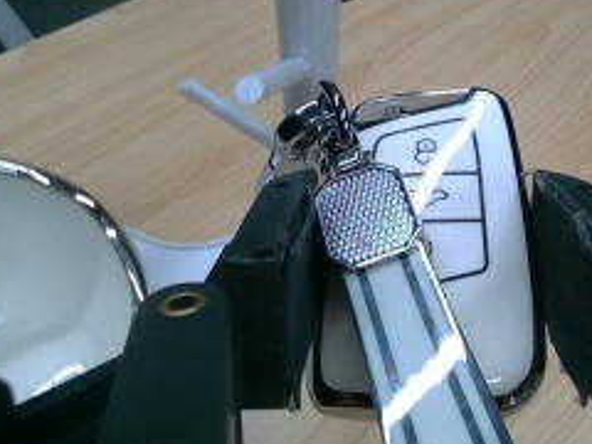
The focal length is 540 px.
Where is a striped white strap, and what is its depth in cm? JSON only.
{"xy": [447, 437], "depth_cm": 6.4}
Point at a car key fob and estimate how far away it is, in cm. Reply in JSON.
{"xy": [440, 134], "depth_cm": 11.5}
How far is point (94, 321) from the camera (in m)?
0.235
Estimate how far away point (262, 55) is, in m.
0.379
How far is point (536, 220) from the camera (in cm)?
9.9
